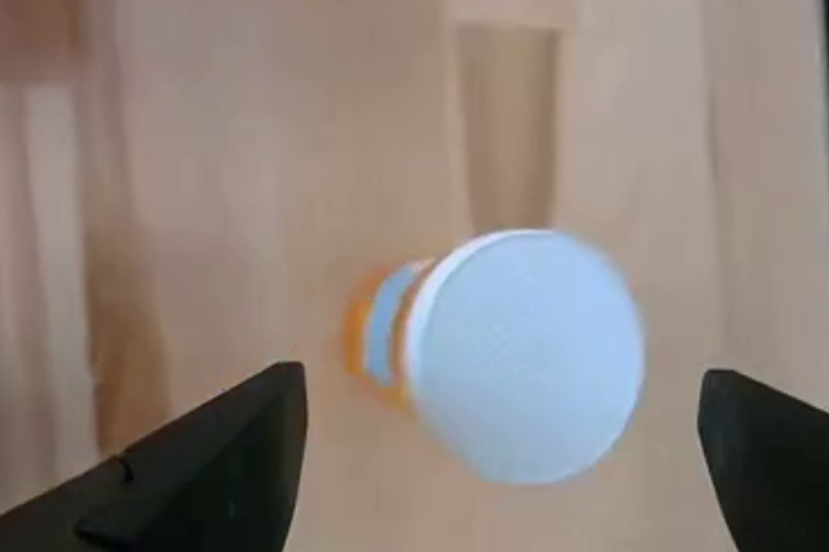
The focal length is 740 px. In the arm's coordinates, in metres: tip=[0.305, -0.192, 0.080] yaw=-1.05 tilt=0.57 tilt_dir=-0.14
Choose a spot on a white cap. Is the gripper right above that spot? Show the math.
White cap: at (523, 350)
Spot straight below the gripper: (464, 399)
Error right in the picture ≈ 0.010 m
Error up in the picture ≈ 0.008 m
Picture right, in the arm's axes = (cos(yaw), sin(yaw)) = (cos(-1.05), sin(-1.05)) = (0.498, -0.867)
Picture up, in the arm's axes = (-sin(yaw), cos(yaw)) = (0.867, 0.498)
Move = error right · picture right + error up · picture up = 0.010 · (0.498, -0.867) + 0.008 · (0.867, 0.498) = (0.012, -0.005) m
Goal = tip + move = (0.305, -0.192) + (0.012, -0.005) = (0.317, -0.197) m
Distance to move = √(0.012² + (-0.005)²) = 0.013 m
Lined up (within 0.02 m)? 0.013 < 0.02, so yes
